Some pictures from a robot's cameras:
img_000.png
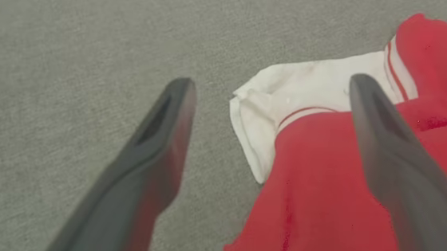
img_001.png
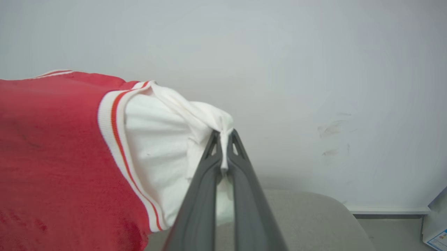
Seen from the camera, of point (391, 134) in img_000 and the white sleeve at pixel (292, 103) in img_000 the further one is the white sleeve at pixel (292, 103) in img_000.
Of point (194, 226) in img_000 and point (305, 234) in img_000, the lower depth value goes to point (305, 234) in img_000.
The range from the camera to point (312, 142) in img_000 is 17.8 centimeters.
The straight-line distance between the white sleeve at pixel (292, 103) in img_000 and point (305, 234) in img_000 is 10.4 centimeters.
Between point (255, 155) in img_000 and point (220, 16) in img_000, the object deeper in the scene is point (220, 16) in img_000.
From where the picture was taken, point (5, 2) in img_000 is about 33.1 centimeters away.
